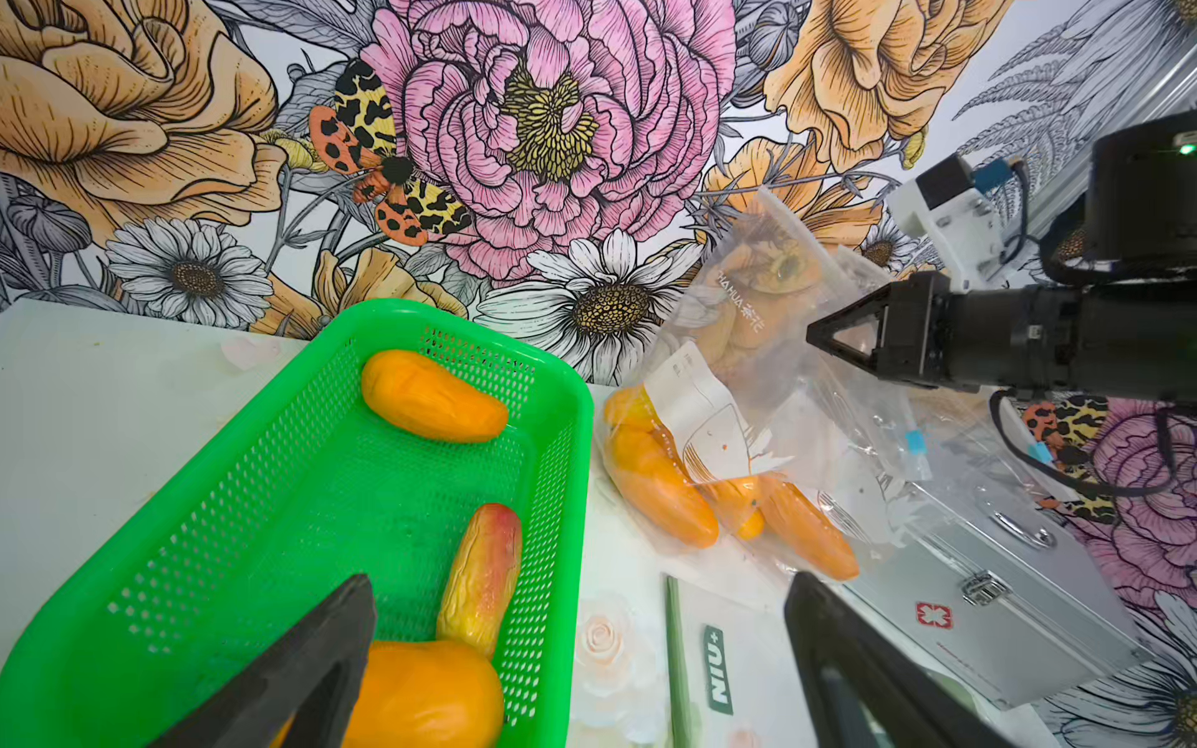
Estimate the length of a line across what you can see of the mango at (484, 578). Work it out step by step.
Actual size ≈ 5.4 cm
Edge pixels: (451, 568), (514, 588)
Apparent size = √((514 - 451)² + (588 - 568)²) = 66 px
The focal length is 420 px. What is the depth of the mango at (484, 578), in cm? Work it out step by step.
Depth = focal length × actual size / apparent size = 420 × 5.4 / 66 = 34.4 cm
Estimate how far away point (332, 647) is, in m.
0.080
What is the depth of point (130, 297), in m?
0.407
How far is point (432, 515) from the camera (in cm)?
39.5
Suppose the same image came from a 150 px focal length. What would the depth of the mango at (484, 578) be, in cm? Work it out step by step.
Depth = focal length × actual size / apparent size = 150 × 5.4 / 66 = 12.3 cm
